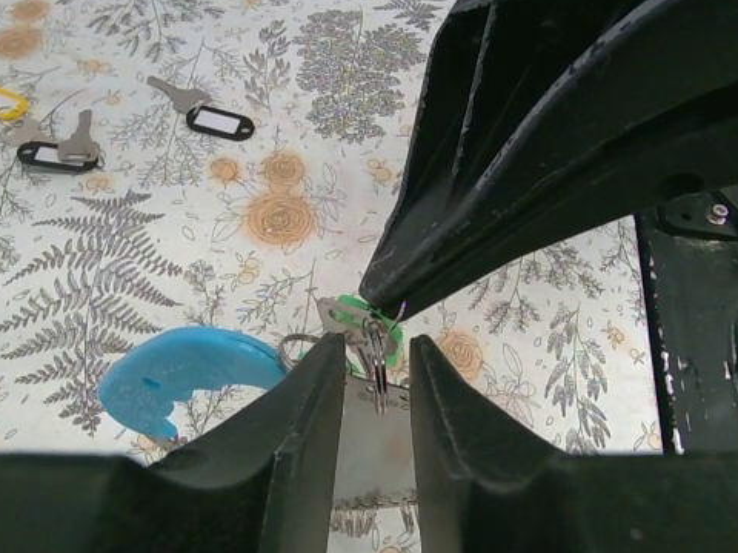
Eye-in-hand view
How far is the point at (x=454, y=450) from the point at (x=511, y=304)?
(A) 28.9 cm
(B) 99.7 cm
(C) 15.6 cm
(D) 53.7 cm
(A) 28.9 cm
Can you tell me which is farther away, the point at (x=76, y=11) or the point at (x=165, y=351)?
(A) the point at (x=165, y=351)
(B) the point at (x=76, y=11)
(B) the point at (x=76, y=11)
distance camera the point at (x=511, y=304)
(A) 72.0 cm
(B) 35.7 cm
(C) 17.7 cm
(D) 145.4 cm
(B) 35.7 cm
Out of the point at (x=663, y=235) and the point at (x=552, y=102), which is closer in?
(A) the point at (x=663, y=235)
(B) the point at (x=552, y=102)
(B) the point at (x=552, y=102)
